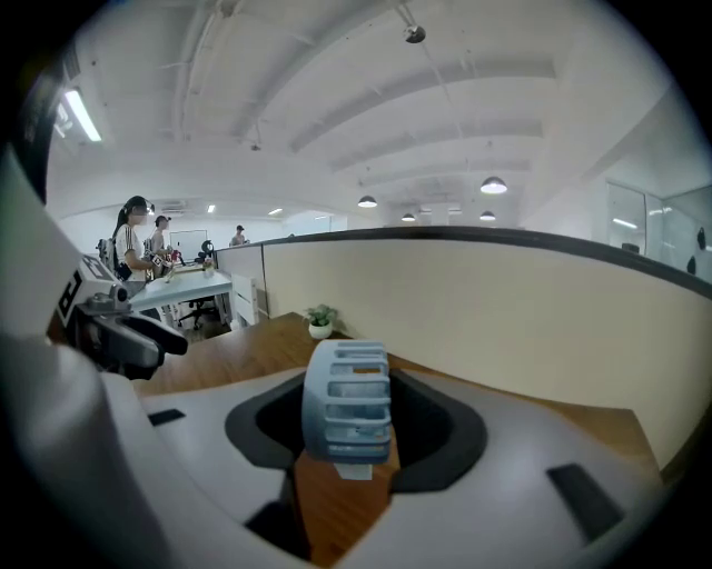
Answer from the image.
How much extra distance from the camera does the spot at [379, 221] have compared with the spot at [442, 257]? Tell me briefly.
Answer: 540.4 cm more distance.
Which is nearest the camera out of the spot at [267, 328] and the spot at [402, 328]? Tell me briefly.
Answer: The spot at [402, 328], it seems.
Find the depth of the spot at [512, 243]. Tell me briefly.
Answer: I'd say 19.6 cm.
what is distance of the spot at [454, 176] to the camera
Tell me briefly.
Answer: Depth: 358.9 cm.
